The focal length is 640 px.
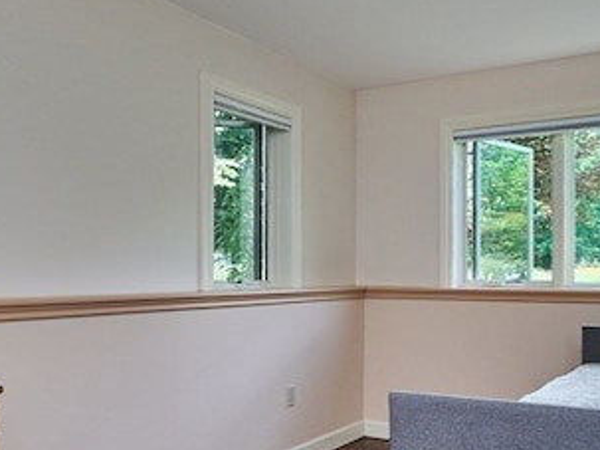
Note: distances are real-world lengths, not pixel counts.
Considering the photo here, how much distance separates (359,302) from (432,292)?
530 mm

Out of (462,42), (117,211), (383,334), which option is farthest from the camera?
(383,334)

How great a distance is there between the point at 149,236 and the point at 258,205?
0.97m

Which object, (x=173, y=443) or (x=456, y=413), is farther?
(x=173, y=443)

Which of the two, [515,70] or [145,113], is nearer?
[145,113]

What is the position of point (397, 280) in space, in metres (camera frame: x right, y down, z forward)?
(0.66, 0.37, 4.22)

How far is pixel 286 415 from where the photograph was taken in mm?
3626

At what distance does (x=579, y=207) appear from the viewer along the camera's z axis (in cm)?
366

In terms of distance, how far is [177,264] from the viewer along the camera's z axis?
3.10m

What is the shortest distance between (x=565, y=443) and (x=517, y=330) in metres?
2.41

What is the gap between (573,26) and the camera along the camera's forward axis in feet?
10.4

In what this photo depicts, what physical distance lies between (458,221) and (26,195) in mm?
2547

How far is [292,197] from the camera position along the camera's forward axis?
386 cm

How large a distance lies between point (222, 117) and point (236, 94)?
156 mm

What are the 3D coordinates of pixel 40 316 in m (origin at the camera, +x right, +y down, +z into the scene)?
(-0.93, 0.34, 2.48)

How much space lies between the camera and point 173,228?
309 cm

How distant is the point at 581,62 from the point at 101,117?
261 centimetres

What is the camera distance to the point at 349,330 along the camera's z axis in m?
4.17

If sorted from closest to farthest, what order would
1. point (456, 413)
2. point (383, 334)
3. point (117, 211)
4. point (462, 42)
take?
1. point (456, 413)
2. point (117, 211)
3. point (462, 42)
4. point (383, 334)

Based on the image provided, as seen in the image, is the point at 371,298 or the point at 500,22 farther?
the point at 371,298

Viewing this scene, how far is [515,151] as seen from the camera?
12.9 ft

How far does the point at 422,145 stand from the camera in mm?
4165

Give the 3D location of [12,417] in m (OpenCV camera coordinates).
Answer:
(-0.99, 0.68, 2.38)
